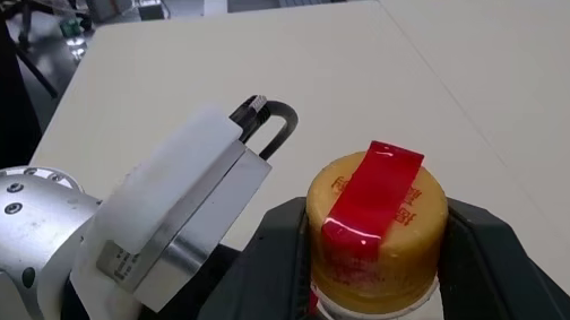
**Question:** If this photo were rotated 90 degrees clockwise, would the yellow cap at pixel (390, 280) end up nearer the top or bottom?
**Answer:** Bottom.

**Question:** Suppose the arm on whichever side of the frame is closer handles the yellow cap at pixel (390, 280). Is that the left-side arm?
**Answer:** No.

